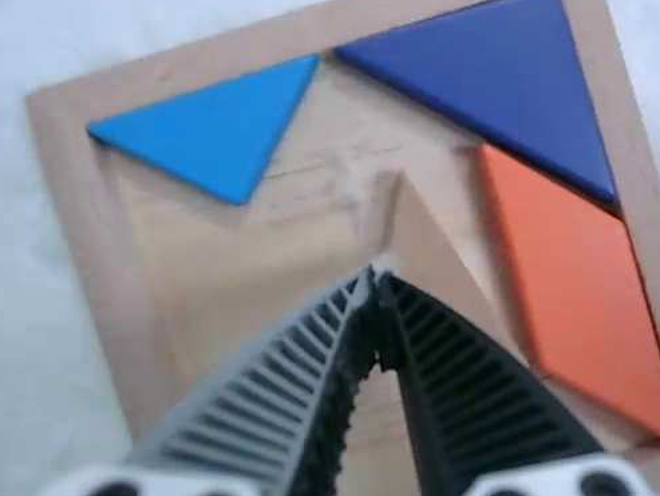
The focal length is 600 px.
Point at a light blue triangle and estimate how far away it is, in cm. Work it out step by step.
Location: (212, 128)
Edges: (201, 88), (236, 202)
Apparent size = √((236 − 201)² + (202 − 88)²) = 119 px
Real size ≈ 2.4 cm
Depth = focal length × real size / apparent size = 600 × 2.4 / 119 = 12.1 cm
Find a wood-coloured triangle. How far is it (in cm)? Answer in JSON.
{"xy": [425, 241], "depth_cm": 13.1}
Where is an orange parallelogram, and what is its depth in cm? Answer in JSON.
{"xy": [579, 288], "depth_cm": 12.7}
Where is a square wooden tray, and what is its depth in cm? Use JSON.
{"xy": [91, 208], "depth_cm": 12.4}
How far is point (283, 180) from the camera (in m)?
0.130
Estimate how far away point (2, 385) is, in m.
0.128
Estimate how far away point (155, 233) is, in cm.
12.8
